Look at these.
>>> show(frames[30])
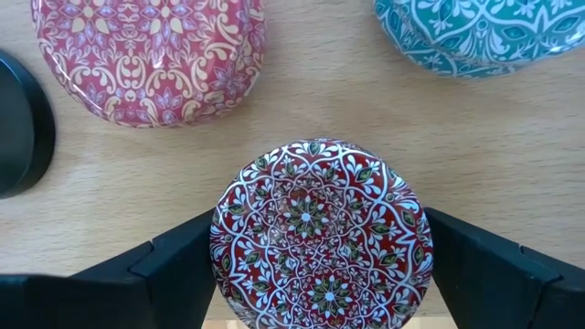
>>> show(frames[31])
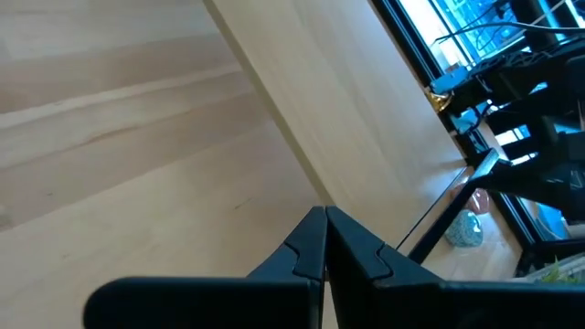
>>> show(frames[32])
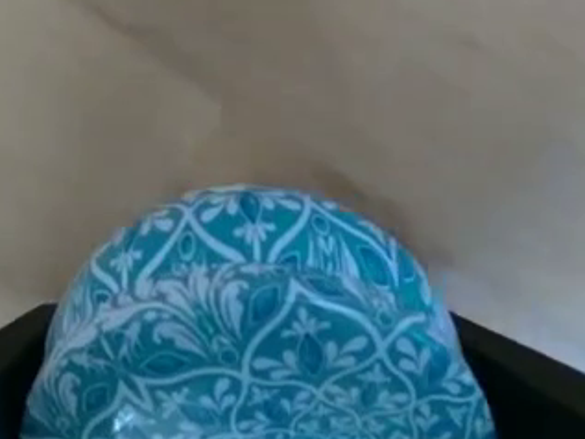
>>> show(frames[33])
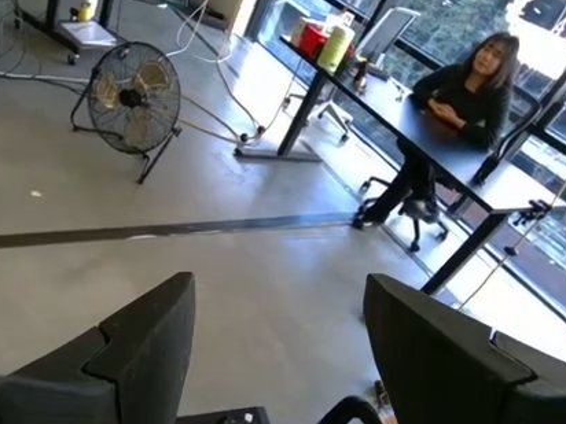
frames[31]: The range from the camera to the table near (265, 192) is 35.5 cm.
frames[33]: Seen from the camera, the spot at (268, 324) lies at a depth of 185.3 cm.
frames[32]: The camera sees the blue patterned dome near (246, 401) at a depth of 6.9 cm.
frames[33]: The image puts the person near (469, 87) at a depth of 255.2 cm.
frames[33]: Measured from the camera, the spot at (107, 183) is 208.1 cm away.
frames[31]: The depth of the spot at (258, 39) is 22.9 cm.
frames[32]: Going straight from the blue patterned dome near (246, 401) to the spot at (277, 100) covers 4.3 cm.
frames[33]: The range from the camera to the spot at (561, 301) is 308.4 cm.
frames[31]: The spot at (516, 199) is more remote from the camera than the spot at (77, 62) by 35.9 cm.
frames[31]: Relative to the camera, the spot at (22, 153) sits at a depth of 24.6 cm.
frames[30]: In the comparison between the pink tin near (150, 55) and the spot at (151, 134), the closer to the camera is the pink tin near (150, 55).
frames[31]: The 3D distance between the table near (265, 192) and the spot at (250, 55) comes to 17.6 cm.
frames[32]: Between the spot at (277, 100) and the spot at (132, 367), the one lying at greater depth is the spot at (277, 100).
